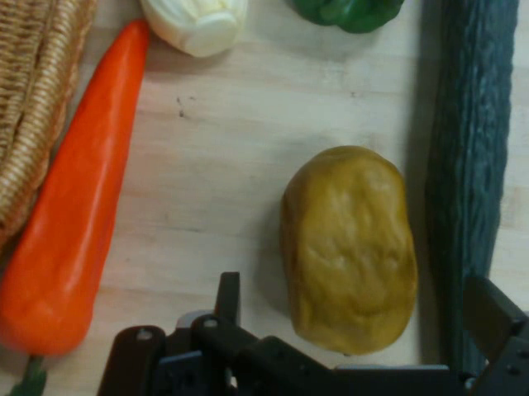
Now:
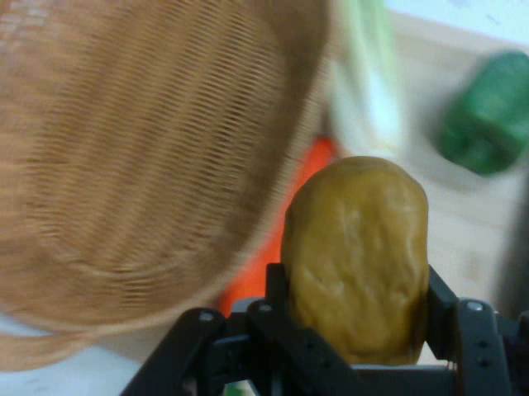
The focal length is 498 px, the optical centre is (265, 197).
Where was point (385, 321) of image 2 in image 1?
moved
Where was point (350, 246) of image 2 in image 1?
moved
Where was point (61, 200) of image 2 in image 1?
out of view
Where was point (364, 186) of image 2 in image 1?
moved
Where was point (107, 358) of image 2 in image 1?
out of view
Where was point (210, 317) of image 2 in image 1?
on the gripper
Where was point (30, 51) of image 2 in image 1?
out of view
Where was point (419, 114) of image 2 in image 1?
out of view
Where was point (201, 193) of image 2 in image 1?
out of view
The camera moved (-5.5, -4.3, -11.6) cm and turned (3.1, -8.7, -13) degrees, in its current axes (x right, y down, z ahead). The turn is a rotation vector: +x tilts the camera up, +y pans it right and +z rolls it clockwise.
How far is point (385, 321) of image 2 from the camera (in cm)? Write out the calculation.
In image 1: it moved, so can't triangulate
Depth by eye ≈ 14.6 cm
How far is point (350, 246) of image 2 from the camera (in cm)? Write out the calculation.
In image 1: it moved, so can't triangulate
Depth by eye ≈ 14.9 cm
